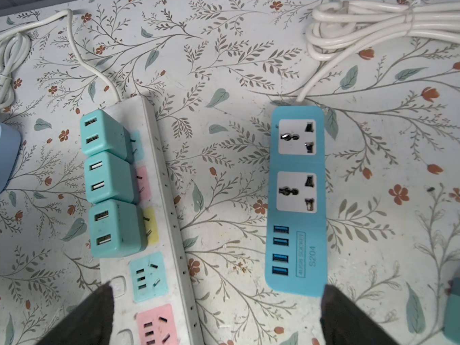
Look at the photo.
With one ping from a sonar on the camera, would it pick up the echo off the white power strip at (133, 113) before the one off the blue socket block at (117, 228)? No.
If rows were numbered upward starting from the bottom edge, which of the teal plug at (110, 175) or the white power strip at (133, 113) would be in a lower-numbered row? The teal plug.
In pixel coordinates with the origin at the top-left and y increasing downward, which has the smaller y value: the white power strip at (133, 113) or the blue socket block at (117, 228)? The white power strip.
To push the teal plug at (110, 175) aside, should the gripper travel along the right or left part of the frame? Left.
